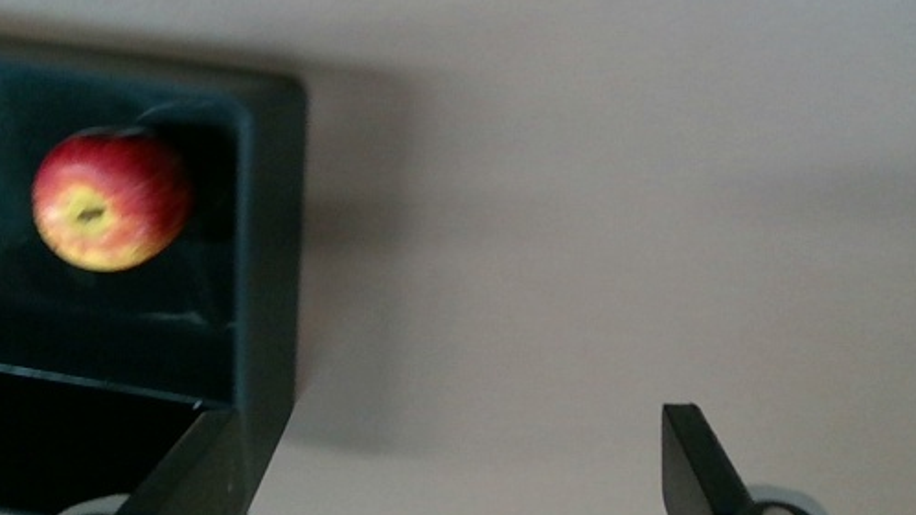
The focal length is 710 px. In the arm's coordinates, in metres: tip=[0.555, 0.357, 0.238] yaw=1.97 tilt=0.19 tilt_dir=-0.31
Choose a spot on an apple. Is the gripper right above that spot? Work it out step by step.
Apple: pixel (111, 197)
Going straight down, the gripper lands at: (530, 156)
Offset right in the picture ≈ -0.207 m
Offset up in the picture ≈ -0.007 m
Picture right, in the arm's axes = (cos(yaw), sin(yaw)) = (cos(1.97), sin(1.97)) = (-0.389, 0.921)
Picture up, in the arm's axes = (-sin(yaw), cos(yaw)) = (-0.921, -0.389)
Move = offset right × picture right + offset up × picture up = -0.207 × (-0.389, 0.921) + (-0.007) × (-0.921, -0.389) = (0.087, -0.188) m
New position = tip + move = (0.555, 0.357) + (0.087, -0.188) = (0.642, 0.169) m
Distance to move = √(0.087² + (-0.188)²) = 0.207 m
Lined up (within 0.02 m)? 0.207 ≥ 0.02, so no
